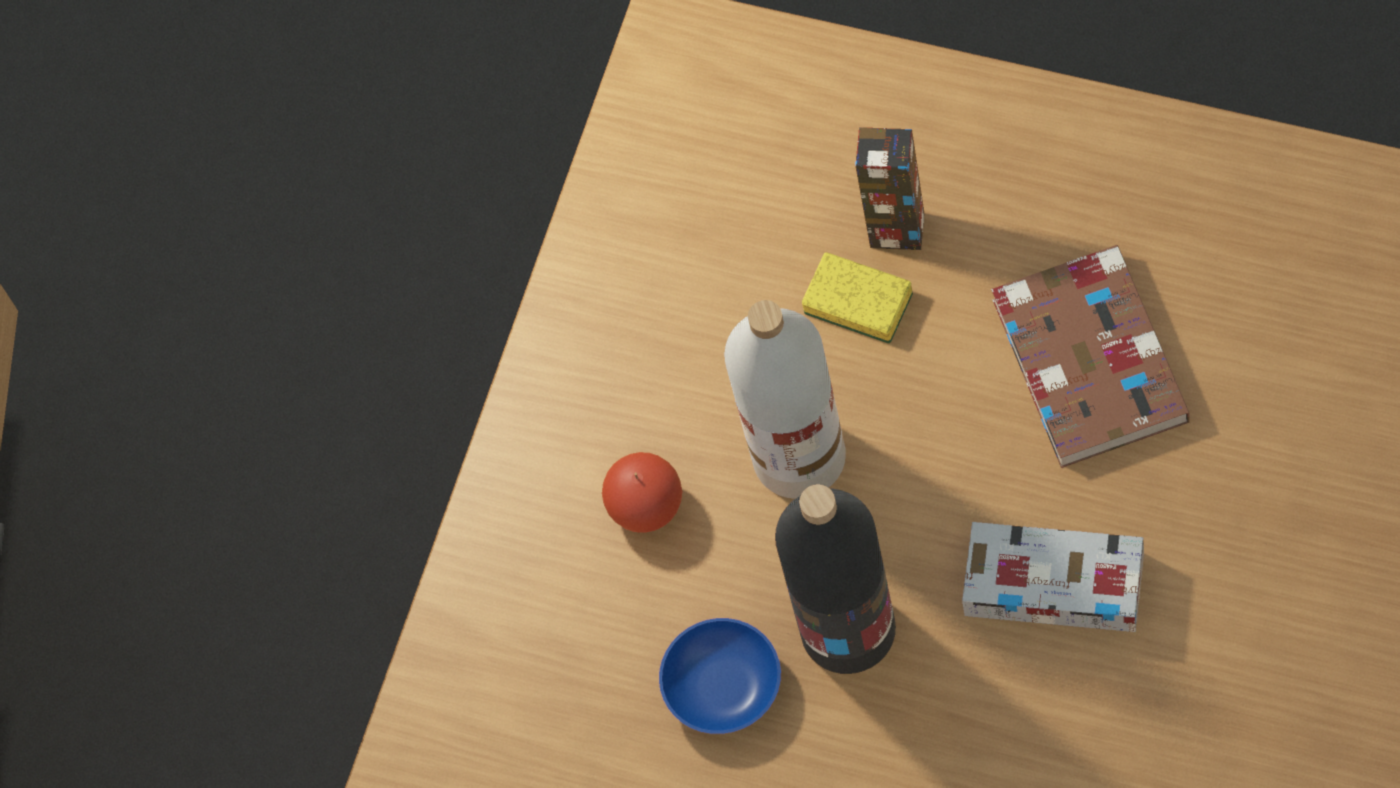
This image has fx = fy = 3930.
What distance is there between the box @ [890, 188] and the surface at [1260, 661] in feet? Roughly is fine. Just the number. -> 2
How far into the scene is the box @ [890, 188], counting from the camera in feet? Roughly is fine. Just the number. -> 12
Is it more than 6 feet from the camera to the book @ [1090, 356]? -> Yep.
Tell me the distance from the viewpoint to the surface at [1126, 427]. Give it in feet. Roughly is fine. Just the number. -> 12
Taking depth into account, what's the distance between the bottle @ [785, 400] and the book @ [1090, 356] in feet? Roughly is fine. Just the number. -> 1
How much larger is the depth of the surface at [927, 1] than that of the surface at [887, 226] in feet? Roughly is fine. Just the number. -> 3
